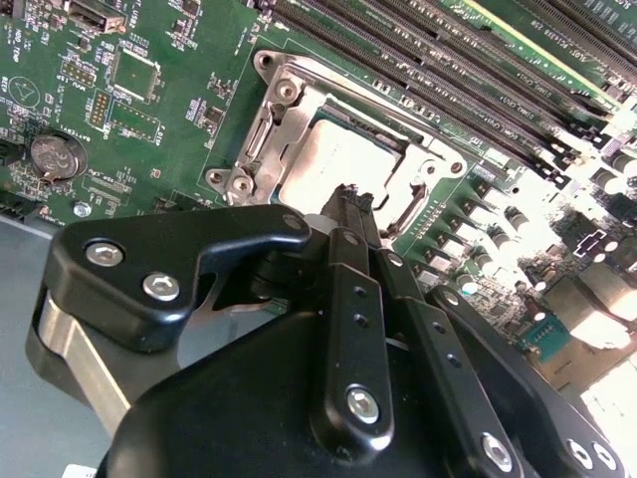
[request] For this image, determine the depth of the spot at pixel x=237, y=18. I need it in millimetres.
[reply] 148 millimetres from the camera.
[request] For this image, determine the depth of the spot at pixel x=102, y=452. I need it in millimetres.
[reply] 133 millimetres from the camera.
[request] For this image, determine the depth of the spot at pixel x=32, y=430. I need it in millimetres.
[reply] 128 millimetres from the camera.
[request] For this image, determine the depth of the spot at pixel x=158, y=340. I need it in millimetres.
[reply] 70 millimetres from the camera.
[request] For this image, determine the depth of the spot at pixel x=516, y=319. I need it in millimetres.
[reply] 226 millimetres from the camera.
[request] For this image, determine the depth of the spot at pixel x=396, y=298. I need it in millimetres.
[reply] 104 millimetres from the camera.
